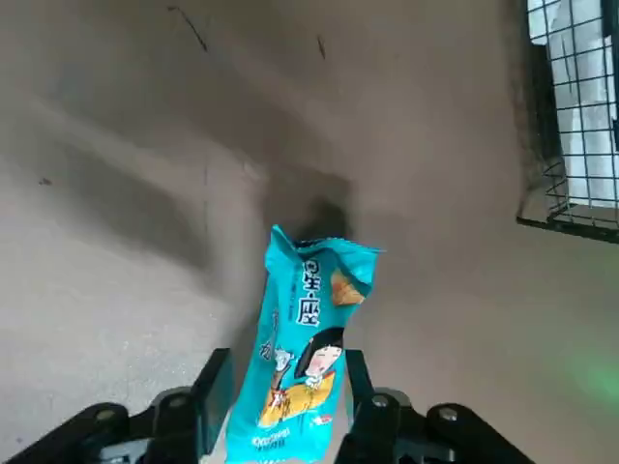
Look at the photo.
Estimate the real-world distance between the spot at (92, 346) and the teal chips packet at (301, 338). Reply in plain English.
Straight line: 0.094m.
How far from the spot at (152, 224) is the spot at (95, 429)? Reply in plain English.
About 0.091m, straight-line.
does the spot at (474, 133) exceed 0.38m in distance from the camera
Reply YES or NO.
NO
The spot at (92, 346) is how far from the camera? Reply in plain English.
It's 0.167m away.
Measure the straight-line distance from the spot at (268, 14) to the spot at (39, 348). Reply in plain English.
About 0.176m, straight-line.
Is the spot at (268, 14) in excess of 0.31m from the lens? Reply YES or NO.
NO
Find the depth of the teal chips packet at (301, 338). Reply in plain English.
Estimated at 0.161m.
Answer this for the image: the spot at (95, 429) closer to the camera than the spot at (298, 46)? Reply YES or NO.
YES
